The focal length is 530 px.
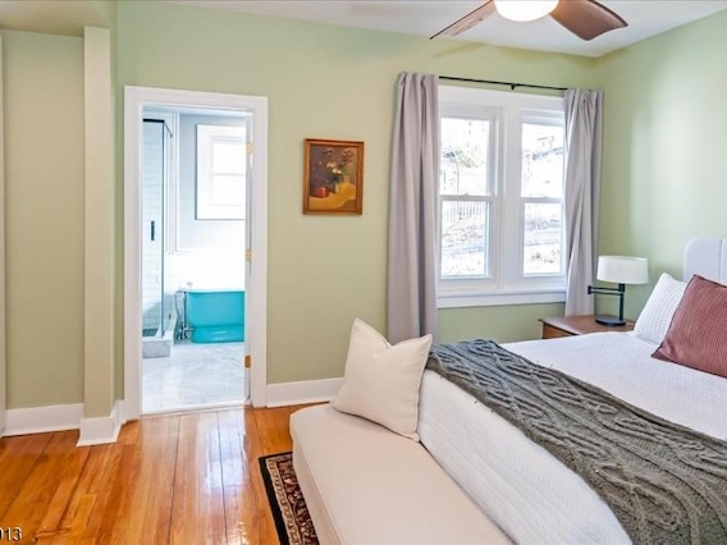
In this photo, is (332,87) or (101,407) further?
(332,87)

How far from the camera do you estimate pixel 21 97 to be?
3.04m

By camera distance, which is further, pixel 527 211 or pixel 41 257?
pixel 527 211

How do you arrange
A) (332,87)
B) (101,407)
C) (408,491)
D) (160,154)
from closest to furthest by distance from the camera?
1. (408,491)
2. (101,407)
3. (332,87)
4. (160,154)

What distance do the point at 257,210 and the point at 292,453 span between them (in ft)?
5.21

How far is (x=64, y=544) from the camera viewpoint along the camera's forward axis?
6.89 feet

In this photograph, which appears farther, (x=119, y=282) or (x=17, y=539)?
(x=119, y=282)

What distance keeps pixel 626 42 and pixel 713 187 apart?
51.2 inches

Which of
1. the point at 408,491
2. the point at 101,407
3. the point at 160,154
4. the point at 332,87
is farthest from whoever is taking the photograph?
the point at 160,154

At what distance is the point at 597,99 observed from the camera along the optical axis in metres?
4.17

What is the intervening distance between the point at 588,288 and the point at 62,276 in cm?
374

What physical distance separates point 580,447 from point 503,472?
0.26m

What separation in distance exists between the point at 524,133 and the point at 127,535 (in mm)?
3725

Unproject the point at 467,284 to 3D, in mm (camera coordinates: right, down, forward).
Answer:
(818, 95, 4154)

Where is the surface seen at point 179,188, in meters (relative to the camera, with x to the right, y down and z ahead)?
(-2.04, -0.93, 5.86)

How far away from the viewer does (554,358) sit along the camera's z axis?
2.61 meters

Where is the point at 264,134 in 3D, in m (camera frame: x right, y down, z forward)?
(-0.65, -0.91, 3.49)

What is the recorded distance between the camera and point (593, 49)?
405 cm

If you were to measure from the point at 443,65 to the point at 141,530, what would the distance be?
343 centimetres

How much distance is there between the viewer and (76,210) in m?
3.17

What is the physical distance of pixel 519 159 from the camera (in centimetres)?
417

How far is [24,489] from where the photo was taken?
251 cm

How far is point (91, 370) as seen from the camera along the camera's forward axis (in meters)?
3.06
